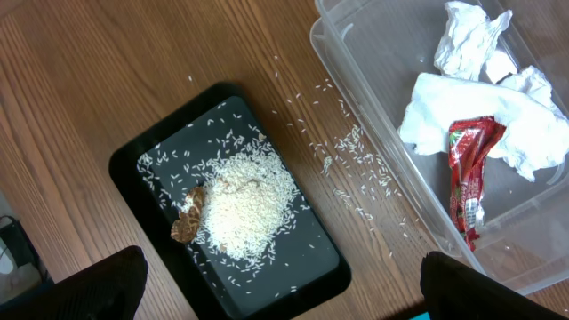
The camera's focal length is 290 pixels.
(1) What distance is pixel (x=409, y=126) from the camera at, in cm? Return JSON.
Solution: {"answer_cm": 31.4}
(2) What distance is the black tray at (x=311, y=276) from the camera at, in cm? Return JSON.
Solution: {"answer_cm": 36.1}
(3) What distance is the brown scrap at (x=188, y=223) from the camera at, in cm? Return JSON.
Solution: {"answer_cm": 34.8}
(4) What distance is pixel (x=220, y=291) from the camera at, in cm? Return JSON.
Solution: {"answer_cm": 37.5}
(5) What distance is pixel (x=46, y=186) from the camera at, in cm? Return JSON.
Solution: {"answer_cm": 38.9}
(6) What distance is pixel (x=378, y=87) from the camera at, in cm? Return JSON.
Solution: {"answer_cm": 33.6}
